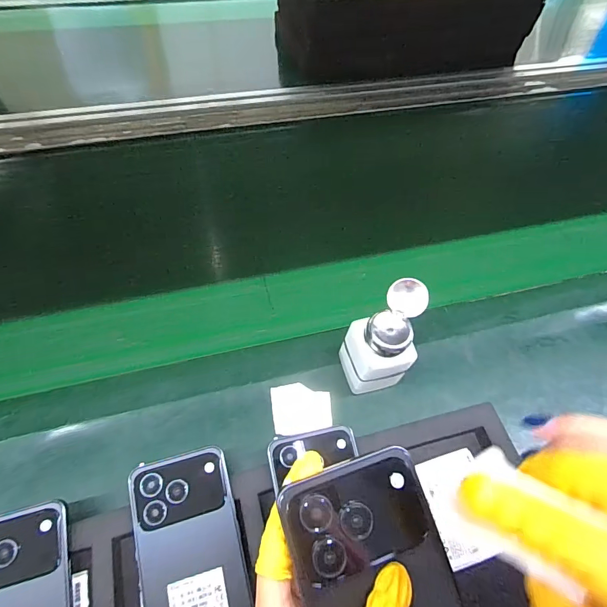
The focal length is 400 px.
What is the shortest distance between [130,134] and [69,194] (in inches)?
5.30

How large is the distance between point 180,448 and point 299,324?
18.0cm

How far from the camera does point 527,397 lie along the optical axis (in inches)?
16.63

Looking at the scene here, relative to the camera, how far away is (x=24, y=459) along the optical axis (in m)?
0.356

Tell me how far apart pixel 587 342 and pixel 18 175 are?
79.9 cm

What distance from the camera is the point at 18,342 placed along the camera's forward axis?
0.426m

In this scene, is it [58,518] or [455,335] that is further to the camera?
[455,335]

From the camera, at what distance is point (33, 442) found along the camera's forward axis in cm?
36.5

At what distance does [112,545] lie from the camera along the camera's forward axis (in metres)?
0.306

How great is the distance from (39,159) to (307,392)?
0.537 metres

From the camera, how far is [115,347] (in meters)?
0.422

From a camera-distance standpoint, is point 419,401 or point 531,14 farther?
point 531,14

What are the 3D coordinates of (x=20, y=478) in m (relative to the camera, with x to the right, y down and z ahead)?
(-0.249, 0.154, 0.347)

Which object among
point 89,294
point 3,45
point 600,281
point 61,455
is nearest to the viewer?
point 61,455

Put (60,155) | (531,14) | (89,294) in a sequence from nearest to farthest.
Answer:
(60,155) < (89,294) < (531,14)

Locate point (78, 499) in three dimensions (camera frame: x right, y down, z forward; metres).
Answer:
(-0.196, 0.170, 0.344)

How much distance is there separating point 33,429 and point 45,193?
0.396 m

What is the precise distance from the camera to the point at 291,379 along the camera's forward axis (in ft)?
1.357

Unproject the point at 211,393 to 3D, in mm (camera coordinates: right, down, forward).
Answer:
(-93, 91, 400)

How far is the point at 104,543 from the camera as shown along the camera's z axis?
0.304 m

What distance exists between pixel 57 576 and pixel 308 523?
0.219 meters

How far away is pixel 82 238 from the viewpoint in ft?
2.171

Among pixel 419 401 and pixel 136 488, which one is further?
pixel 419 401
